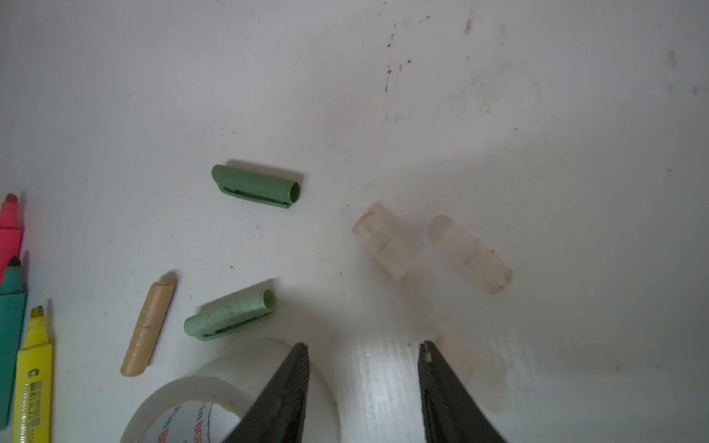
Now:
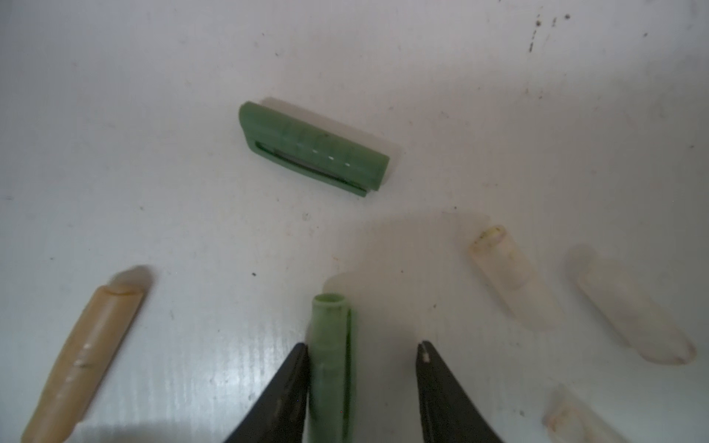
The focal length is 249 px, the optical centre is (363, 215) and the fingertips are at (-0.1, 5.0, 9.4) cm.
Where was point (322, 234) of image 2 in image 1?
[267, 236]
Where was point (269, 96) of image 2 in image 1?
[231, 158]
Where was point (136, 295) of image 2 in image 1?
[171, 286]
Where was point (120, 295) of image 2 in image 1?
[163, 285]
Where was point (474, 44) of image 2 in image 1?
[349, 96]
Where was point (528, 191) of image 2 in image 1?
[394, 184]
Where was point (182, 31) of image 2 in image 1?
[185, 132]
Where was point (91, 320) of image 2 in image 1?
[149, 301]
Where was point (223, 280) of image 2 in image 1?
[215, 272]
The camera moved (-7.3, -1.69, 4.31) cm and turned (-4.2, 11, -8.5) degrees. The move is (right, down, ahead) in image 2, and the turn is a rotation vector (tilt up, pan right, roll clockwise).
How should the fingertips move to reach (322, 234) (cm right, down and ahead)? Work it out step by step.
In image 1: (267, 236)
Lens distortion: small
Corrected for the turn = (267, 236) rotated by (4.2, -11, 8.5) degrees = (206, 199)
Parallax in x = 206 - 322 = -116 px
Pixels from centre = 206 - 363 = -157 px
Depth = (focal length * move right - pixels from centre * move ahead) / parallax = (249 * (-7.3) - (-157) * 4.31) / (-116) = (-1817.7 - (-676.67)) / (-116) = -1141.03 / (-116) = 9.8 cm
Right of the camera = (x - centre x) * depth / focal length = (322 - 363) * 9.8 / 249 = -1.6 cm
Down from the camera = (y - centre y) * depth / focal length = (234 - 215) * 9.8 / 249 = 0.7 cm
From the fingertips = (right, down, depth) - fingertips = (-1.6, 0.7, 9.8) - (-0.1, 5.0, 9.4) = (-1.5, -4.3, 0.4) cm
If I closed now, would that point be between the fingertips? no
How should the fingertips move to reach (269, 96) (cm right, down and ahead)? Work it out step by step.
In image 1: (231, 158)
Lens distortion: small
Corrected for the turn = (231, 158) rotated by (4.2, -11, 8.5) degrees = (171, 103)
Parallax in x = 171 - 269 = -98 px
Pixels from centre = 171 - 363 = -192 px
Depth = (focal length * move right - pixels from centre * move ahead) / parallax = (249 * (-7.3) - (-192) * 4.31) / (-98) = (-1817.7 - (-827.52)) / (-98) = -990.18 / (-98) = 10.1 cm
Right of the camera ~ -3.8 cm
Down from the camera ~ -4.5 cm
From the fingertips = (right, down, depth) - fingertips = (-3.8, -4.5, 10.1) - (-0.1, 5.0, 9.4) = (-3.7, -9.5, 0.7) cm
If I closed now, would that point be between the fingertips? no
